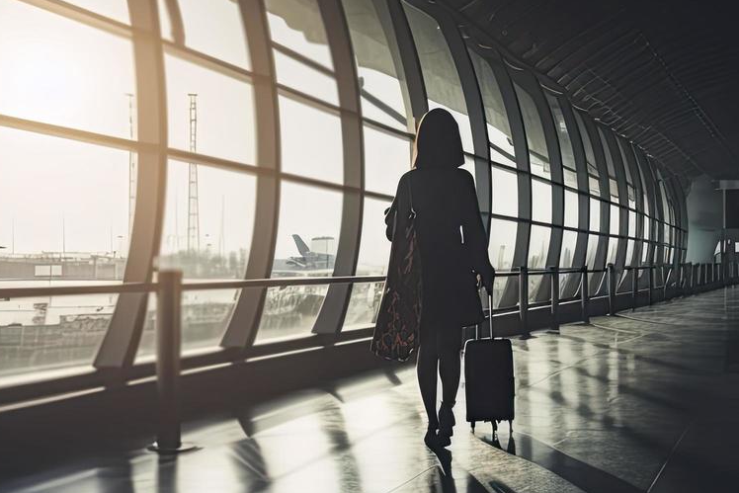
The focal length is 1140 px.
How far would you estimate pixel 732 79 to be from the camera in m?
33.7

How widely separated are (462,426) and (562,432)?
69 cm

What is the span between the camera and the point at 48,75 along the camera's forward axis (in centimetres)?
2336

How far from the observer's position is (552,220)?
78.3 ft

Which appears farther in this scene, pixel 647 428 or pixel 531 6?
pixel 531 6

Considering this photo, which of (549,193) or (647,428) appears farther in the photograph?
(549,193)

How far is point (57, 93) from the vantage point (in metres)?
45.4

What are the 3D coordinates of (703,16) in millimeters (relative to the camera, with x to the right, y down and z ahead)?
(7125, -4895, 24541)

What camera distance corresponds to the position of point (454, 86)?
2375cm

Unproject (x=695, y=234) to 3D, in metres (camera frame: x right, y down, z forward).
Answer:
(21.60, -0.77, 75.87)

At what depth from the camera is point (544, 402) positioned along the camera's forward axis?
8.68 meters

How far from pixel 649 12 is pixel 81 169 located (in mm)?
44741

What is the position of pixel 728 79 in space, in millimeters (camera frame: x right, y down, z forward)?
(10500, -4870, 33609)

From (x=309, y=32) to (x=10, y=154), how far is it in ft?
146

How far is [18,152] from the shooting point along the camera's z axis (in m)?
54.4

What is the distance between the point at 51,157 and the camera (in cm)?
5762

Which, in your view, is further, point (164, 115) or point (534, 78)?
point (534, 78)

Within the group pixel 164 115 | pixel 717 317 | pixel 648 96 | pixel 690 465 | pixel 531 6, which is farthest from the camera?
pixel 648 96

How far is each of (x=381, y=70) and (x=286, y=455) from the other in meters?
14.3

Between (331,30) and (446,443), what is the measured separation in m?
7.20

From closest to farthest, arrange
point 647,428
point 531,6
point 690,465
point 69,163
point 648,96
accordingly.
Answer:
1. point 690,465
2. point 647,428
3. point 531,6
4. point 648,96
5. point 69,163

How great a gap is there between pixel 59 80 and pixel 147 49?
104 ft

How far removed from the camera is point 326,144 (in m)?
15.2
